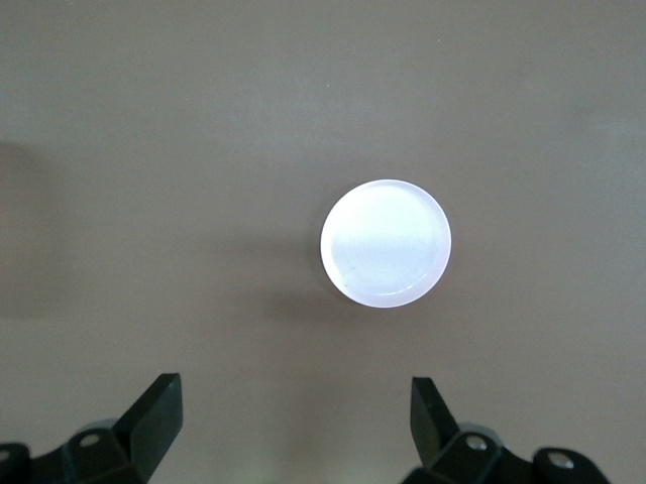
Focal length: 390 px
1. Is the surface at (367,383) more remote from the camera than the surface at (196,48)?
yes
2. Based on this photo, what's the distance between the surface at (535,75) and the surface at (367,383), in meters?
0.511m
3. I'd like to know the distance between the surface at (514,324) and the surface at (531,377). Report lengths in meters.
0.097m
4. Compute the norm of the vector from the surface at (606,317) to the surface at (460,118). Report lengths in meters.
0.385m
5. I want to know how far the surface at (531,377) is from the camera. Report lengths in meters.
0.616m
6. Tell me the distance from the viewpoint to the surface at (514,324). Report lengths in meters.
0.599m
7. Tell me the distance from the viewpoint to the surface at (535,75). Report lengths in meters.
0.534m
8. How far is the surface at (460,118) from where the picture was taken, in meters?
0.543m
